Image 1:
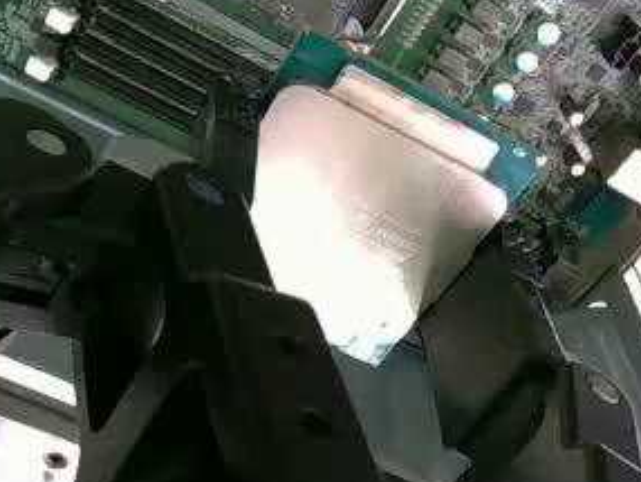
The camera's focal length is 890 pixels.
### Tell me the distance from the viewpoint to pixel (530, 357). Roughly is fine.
~127 mm

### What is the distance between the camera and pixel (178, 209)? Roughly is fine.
~102 mm

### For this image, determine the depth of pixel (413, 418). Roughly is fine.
~304 mm

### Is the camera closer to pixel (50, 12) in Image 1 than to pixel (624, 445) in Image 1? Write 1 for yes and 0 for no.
0

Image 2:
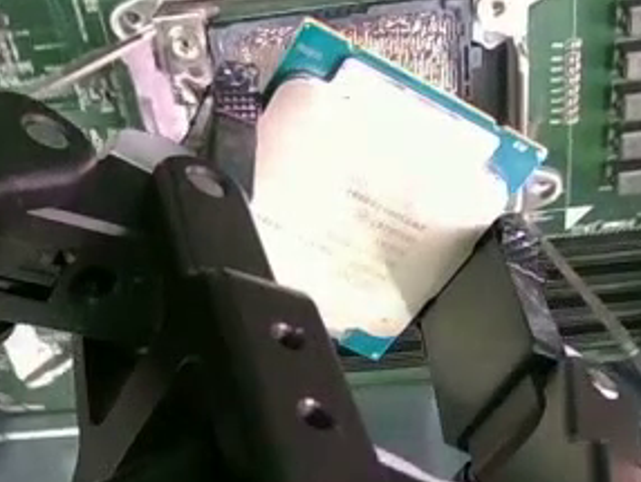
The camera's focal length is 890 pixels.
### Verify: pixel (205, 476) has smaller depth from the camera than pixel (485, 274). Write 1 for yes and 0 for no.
1

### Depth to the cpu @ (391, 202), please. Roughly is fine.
~147 mm

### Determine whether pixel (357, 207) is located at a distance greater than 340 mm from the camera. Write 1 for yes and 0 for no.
0

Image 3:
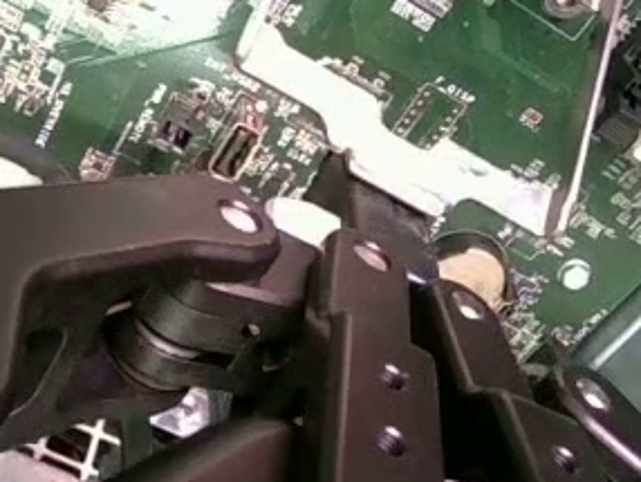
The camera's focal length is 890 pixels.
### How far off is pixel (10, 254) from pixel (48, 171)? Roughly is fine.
~109 mm

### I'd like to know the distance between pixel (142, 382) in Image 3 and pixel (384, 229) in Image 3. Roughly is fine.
~47 mm

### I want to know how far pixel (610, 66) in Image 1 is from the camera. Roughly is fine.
~332 mm

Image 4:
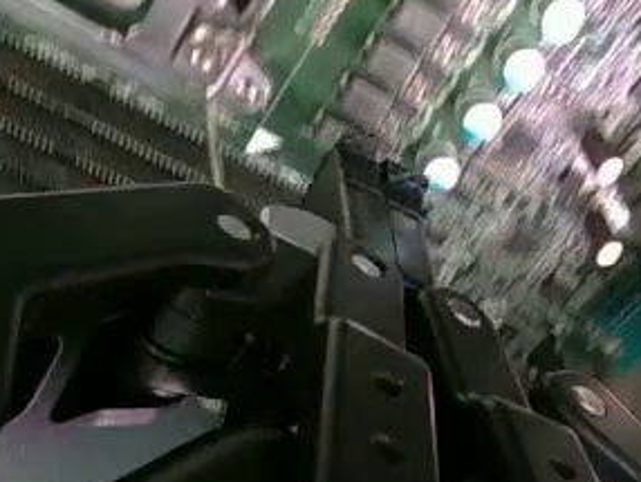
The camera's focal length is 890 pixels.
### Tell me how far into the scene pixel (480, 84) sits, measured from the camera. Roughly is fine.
~191 mm

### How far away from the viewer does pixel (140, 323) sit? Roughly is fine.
~106 mm

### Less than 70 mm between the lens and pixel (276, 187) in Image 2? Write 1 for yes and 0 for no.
0

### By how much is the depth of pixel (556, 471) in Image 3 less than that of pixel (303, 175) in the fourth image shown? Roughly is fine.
115 mm

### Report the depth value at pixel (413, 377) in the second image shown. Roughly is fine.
~263 mm

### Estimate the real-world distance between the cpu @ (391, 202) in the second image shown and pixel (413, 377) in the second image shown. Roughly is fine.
~126 mm

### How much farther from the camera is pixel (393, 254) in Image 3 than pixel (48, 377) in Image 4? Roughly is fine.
32 mm

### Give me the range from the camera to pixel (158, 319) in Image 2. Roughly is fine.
~108 mm

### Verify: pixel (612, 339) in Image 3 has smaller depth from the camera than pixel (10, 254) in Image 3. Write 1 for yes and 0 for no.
0

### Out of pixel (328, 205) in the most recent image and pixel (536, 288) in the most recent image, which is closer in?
pixel (328, 205) in the most recent image

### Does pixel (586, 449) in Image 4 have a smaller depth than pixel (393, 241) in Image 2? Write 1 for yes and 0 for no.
1

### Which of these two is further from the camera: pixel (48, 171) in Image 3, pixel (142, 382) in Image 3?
pixel (48, 171) in Image 3

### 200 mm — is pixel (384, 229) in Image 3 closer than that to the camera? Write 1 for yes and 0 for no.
1

